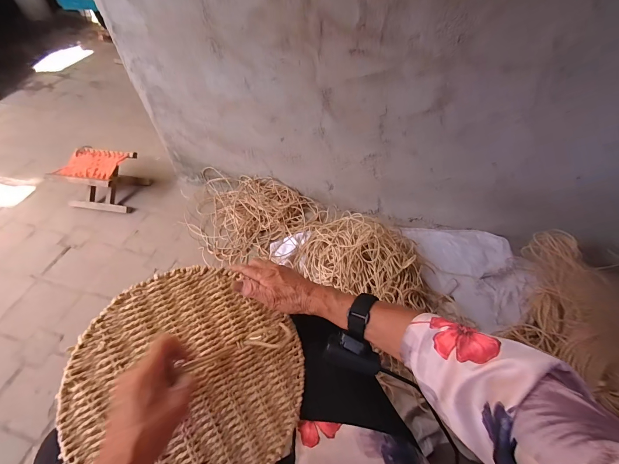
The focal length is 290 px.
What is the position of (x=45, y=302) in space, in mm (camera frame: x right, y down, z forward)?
(-959, 255, 1059)

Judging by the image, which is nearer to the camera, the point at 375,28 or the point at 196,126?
the point at 375,28

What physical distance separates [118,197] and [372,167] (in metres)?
1.15

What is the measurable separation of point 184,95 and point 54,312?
2.963 ft

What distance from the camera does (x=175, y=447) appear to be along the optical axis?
343mm

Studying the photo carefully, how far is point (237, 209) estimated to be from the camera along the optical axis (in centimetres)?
129.0

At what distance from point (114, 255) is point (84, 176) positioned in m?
0.35

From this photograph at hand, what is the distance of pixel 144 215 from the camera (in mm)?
1314

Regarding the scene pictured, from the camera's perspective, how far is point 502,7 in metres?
0.68

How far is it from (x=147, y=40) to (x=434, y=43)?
877mm

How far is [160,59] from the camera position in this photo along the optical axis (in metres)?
0.98

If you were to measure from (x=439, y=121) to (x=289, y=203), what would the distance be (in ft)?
2.18

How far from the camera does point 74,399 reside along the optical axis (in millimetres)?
328

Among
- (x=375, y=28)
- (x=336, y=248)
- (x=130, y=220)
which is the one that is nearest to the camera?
(x=375, y=28)

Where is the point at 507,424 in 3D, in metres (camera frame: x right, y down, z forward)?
(0.162, 0.158, 0.239)

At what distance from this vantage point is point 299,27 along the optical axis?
31.91 inches

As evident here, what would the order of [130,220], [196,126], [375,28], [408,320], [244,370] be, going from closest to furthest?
[408,320] < [244,370] < [375,28] < [196,126] < [130,220]

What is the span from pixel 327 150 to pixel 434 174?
41.4 cm

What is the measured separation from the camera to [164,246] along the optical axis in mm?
1208

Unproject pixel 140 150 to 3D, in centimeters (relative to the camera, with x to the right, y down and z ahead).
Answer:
(-95.0, -45.7, 163.7)

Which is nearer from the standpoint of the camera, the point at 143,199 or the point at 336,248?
the point at 336,248

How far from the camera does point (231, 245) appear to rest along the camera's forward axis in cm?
119.7

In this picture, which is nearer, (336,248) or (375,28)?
(375,28)
